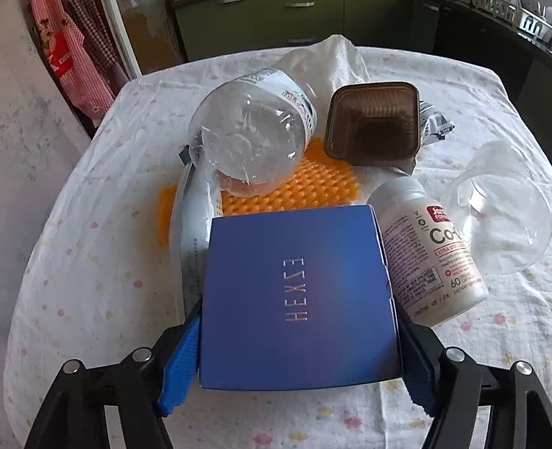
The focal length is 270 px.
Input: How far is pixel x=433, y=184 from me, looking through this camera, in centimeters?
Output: 18.6
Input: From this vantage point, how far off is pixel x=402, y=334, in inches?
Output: 3.3
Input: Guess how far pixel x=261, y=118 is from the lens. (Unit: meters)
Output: 0.127
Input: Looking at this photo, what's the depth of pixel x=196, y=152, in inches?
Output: 5.9
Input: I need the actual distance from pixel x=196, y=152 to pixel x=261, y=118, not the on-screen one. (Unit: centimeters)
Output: 4.6
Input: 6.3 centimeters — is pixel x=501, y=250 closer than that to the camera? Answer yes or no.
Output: No.
